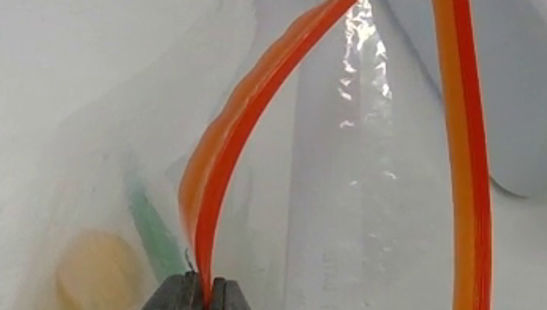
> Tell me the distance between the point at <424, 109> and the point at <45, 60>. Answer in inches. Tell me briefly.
About 10.3 in.
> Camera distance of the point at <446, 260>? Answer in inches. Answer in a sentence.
It's roughly 17.3 in from the lens.
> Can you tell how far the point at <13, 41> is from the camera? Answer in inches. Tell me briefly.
About 17.5 in from the camera.
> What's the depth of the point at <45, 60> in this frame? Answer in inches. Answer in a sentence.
It's 17.5 in away.
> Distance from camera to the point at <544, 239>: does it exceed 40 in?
no
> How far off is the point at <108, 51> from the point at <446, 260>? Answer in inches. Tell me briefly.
Estimated: 10.2 in.
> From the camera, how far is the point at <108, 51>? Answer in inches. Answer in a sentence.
It's roughly 18.1 in from the lens.
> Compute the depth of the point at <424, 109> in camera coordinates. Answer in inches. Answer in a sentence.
It's about 19.4 in away.
